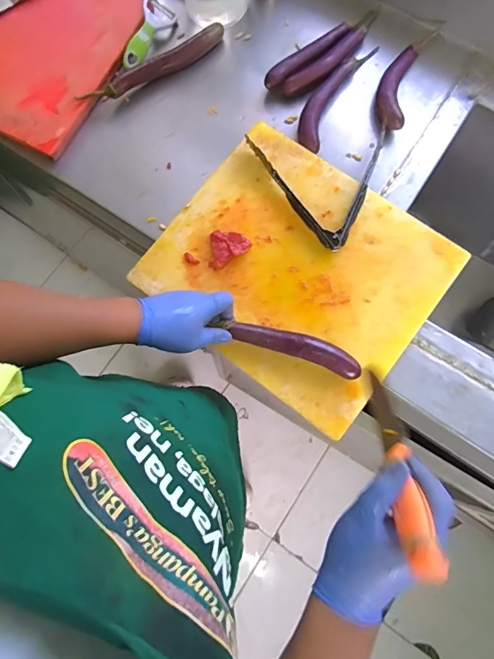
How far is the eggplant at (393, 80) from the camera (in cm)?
71.6
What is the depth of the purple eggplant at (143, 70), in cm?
74.0
